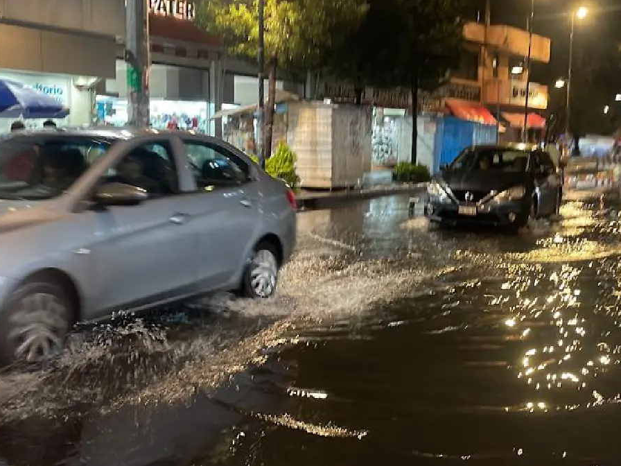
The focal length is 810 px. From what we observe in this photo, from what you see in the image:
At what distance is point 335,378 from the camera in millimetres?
5814

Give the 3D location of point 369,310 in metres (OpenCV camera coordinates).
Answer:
(0.58, 0.76, 7.92)

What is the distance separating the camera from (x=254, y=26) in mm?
20364

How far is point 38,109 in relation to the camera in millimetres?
14482

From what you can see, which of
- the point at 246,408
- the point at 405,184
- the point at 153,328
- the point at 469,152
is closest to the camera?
the point at 246,408

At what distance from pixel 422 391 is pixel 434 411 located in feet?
1.30

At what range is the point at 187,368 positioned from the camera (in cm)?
590

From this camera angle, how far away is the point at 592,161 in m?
58.5

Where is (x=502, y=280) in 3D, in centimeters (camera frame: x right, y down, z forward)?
(231, 57, 973)

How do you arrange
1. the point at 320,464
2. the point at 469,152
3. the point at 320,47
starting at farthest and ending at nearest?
1. the point at 320,47
2. the point at 469,152
3. the point at 320,464

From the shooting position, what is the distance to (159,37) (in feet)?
70.0

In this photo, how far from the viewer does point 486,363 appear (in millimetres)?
6271

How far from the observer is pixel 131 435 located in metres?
4.63

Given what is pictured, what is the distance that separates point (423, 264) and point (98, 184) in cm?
560

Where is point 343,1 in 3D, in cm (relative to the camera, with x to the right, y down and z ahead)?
(85, -594, 2080)

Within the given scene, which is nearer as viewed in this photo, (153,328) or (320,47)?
(153,328)

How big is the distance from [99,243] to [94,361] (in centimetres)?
87

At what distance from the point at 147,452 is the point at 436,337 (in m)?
3.32

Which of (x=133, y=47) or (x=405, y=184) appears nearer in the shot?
(x=133, y=47)

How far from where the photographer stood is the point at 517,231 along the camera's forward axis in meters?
14.5

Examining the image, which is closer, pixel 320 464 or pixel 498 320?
pixel 320 464

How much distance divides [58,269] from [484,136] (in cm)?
3249

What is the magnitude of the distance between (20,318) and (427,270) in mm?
5900
